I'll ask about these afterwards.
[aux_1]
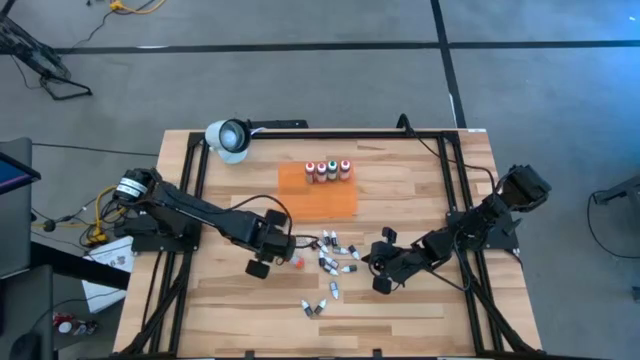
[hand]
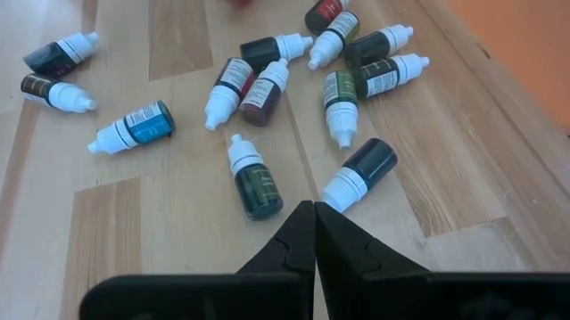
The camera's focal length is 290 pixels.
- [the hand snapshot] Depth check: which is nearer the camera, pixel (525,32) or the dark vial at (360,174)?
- It's the dark vial at (360,174).
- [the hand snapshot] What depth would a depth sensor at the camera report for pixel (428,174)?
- 15.5 cm from the camera.
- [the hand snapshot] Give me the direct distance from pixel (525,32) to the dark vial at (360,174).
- Straight line: 17.3 cm.
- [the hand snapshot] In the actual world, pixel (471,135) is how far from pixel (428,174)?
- 3.8 cm or so.
